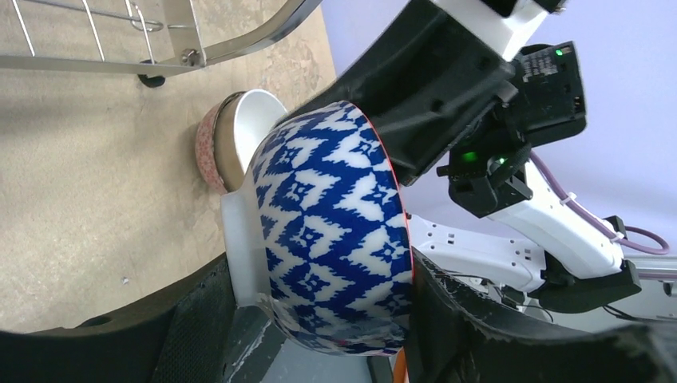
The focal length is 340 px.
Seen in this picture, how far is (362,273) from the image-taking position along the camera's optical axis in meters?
0.106

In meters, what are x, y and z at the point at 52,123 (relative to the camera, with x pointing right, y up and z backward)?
(-0.202, 0.050, -0.235)

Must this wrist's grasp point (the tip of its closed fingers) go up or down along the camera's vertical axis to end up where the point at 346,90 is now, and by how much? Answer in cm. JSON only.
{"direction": "up", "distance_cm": 8.1}

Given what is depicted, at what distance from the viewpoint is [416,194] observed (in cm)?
79.2

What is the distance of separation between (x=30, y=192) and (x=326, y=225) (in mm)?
232

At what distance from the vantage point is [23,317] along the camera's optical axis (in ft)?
0.715

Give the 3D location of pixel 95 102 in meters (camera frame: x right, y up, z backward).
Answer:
(-0.192, 0.071, -0.262)

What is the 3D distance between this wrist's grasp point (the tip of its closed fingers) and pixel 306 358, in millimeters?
431

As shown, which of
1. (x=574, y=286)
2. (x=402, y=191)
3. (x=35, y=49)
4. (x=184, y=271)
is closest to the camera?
(x=35, y=49)

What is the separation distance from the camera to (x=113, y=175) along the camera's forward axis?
273mm

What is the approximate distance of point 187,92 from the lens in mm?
343

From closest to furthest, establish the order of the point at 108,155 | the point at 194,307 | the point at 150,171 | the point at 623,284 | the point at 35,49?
the point at 194,307
the point at 35,49
the point at 108,155
the point at 150,171
the point at 623,284

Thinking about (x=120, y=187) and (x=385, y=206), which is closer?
(x=385, y=206)

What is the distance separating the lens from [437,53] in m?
0.182

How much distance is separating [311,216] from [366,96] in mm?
105

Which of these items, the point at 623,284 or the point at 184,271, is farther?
the point at 623,284

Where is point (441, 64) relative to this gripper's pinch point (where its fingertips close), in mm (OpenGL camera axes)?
(60, 95, -34)

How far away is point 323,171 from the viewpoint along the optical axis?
11.1 centimetres

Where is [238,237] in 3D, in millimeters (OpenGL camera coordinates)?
(-37, -15, -122)

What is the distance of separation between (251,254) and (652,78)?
69.1 cm

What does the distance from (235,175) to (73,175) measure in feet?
0.375

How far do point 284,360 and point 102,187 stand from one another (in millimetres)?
323

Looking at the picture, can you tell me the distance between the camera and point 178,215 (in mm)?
327

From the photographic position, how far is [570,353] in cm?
4.4

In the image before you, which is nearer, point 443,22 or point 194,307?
point 194,307

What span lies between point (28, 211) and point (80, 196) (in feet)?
0.104

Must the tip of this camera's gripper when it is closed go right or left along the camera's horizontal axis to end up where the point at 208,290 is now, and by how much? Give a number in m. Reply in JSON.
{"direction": "left", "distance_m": 0.031}
